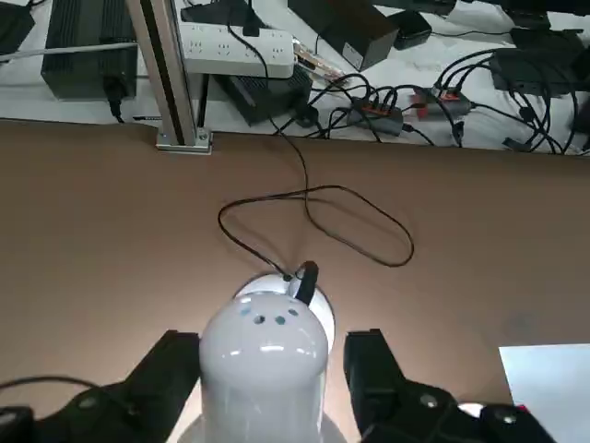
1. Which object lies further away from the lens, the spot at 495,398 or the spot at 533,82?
spot at 533,82
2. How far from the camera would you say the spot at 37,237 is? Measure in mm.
470
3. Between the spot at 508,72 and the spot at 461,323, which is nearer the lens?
spot at 461,323
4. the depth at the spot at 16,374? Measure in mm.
401
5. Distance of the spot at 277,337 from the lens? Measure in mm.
126
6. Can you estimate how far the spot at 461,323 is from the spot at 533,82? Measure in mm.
536
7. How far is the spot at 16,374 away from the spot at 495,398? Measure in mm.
580
